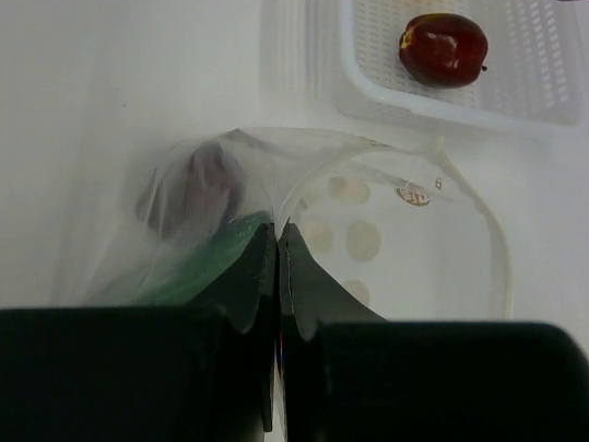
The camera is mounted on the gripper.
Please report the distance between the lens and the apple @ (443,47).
I'd say 16.6 inches.
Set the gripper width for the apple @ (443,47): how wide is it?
About 3.4 inches across.
